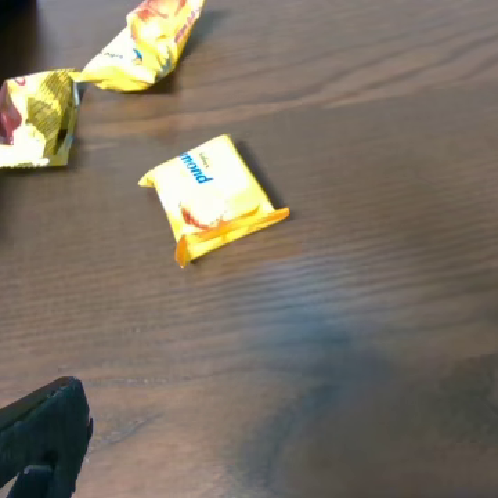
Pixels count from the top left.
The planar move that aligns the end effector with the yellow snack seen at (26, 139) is 159 mm left and 21 mm up.
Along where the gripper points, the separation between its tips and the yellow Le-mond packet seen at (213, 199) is 147 mm.
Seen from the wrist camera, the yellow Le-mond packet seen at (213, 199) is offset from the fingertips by 44 mm left.
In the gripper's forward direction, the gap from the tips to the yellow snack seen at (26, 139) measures 190 mm.
